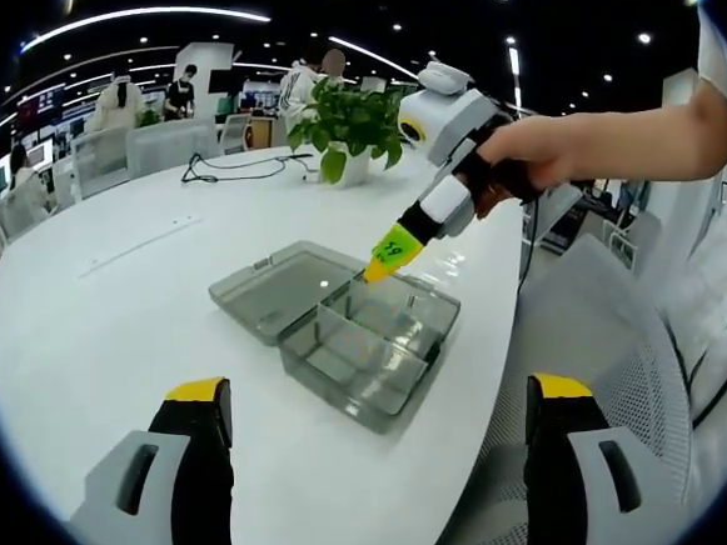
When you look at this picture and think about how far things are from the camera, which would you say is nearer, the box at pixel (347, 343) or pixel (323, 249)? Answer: The box at pixel (347, 343).
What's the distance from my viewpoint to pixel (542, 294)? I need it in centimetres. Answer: Around 32.2 cm.
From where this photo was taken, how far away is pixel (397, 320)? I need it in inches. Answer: Around 12.0 in.
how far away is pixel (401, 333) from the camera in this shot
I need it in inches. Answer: Around 11.3 in.
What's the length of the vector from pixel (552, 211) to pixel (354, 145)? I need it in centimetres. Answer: Around 117.2 cm.
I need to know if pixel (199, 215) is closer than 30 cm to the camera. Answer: No.
